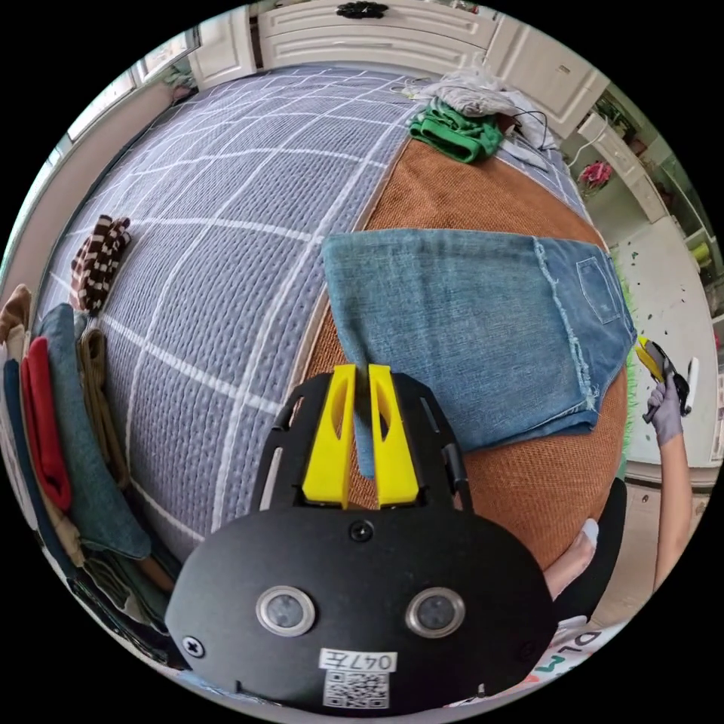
How far does the surface at (x=176, y=403) lie from the point of view of this shot? (in centimetres) Roughly is fine. Number only.
Answer: 26
Work out how far the surface at (x=210, y=304) is from the surface at (x=221, y=440). (in centimetres) Roughly is fine. Number only.
Answer: 21
Kindly provide the distance between the surface at (x=279, y=219) and the surface at (x=276, y=328). (in centimetres) Roughly is fine. Number only.
Answer: 22
